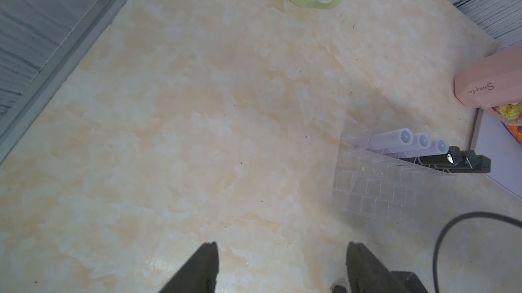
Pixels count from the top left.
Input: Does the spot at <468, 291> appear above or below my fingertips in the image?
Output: Below.
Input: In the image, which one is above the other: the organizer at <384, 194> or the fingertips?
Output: The organizer at <384, 194>.
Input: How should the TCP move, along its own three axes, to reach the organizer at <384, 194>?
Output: 16.0 centimetres to the right, then 12.2 centimetres down, then 16.9 centimetres forward.
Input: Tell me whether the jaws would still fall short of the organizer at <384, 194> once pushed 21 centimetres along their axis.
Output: No.
